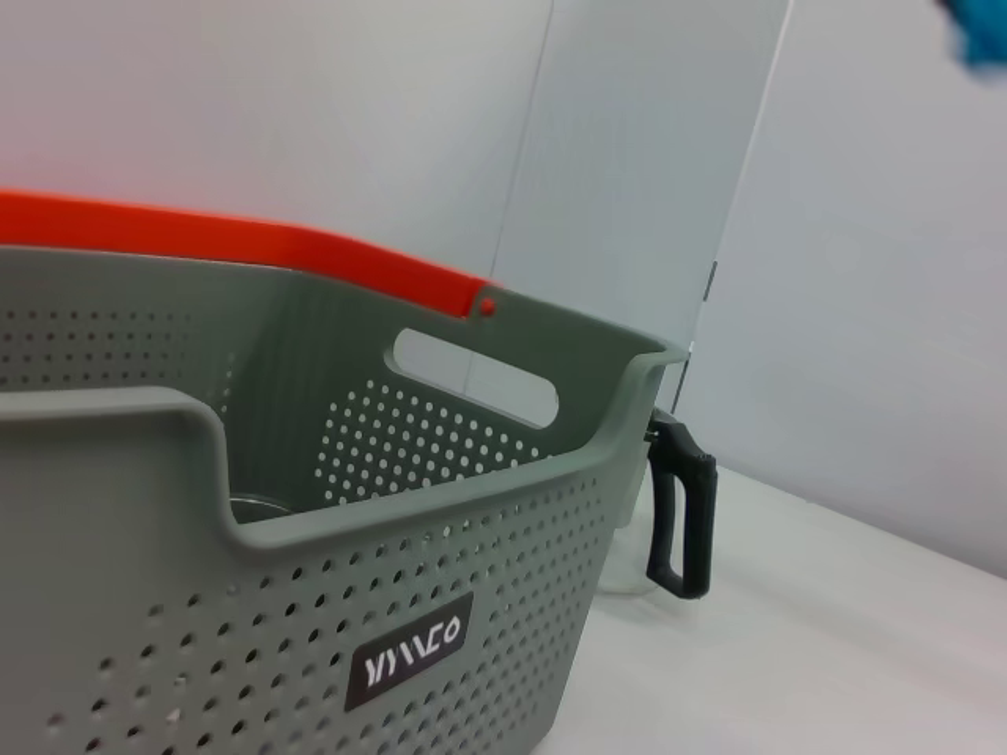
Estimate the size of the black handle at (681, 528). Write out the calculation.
Physical size ≈ 10.9 cm
Opposite edges: (681, 596), (683, 425)
Size in pixels = √((683 − 681)² + (596 − 425)²) = 171 px
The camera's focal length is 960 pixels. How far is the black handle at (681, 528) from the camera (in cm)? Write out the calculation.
Depth = focal length × physical size / size in pixels = 960 × 10.9 / 171 = 61.2 cm
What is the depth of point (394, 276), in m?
0.524
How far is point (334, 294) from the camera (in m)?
0.538
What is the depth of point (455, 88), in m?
0.626
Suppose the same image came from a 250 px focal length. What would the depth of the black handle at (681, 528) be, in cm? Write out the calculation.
Depth = focal length × physical size / size in pixels = 250 × 10.9 / 171 = 15.9 cm
